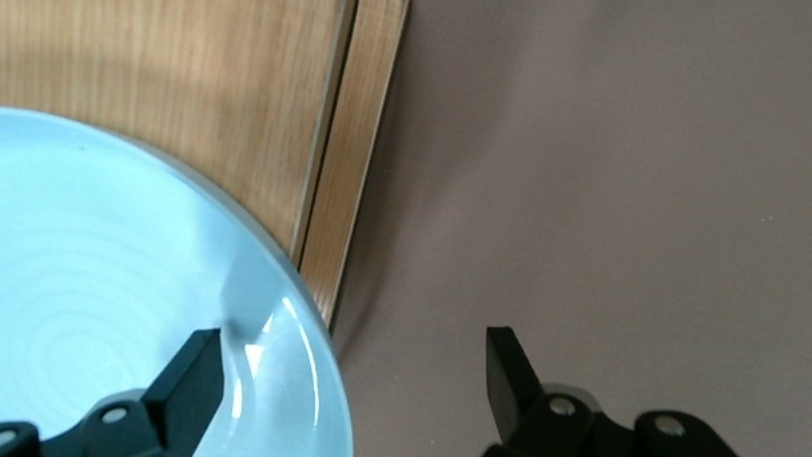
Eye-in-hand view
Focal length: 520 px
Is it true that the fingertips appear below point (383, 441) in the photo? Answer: No.
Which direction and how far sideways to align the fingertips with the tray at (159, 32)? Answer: 0.050 m left.
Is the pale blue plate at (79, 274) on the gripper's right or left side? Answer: Left.
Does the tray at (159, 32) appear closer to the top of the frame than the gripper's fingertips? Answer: Yes.
